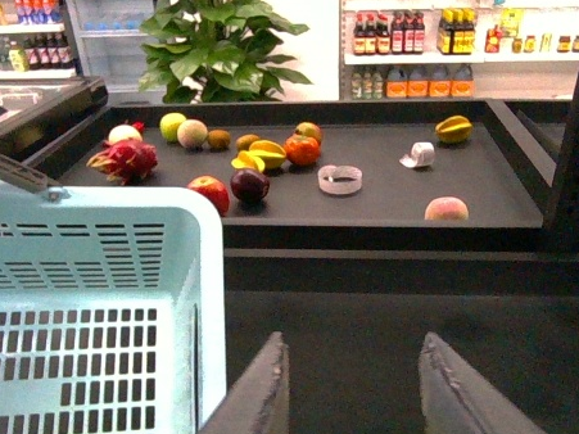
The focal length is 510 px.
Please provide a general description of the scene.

The photograph shows a shop-like setting in which assorted fruits are spread across a dark display surface, with a pale perforated container in the left foreground. Behind the display are a leafy green plant and white shelves stocked with bottles and jars. Two blurred gripper fingers are visible at the bottom edge.

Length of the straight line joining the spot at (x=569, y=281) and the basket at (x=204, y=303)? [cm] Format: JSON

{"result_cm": 61.4}

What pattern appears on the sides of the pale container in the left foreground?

Rows of slot-shaped holes

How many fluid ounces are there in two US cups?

16 fluid ounces

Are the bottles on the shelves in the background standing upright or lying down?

Standing upright

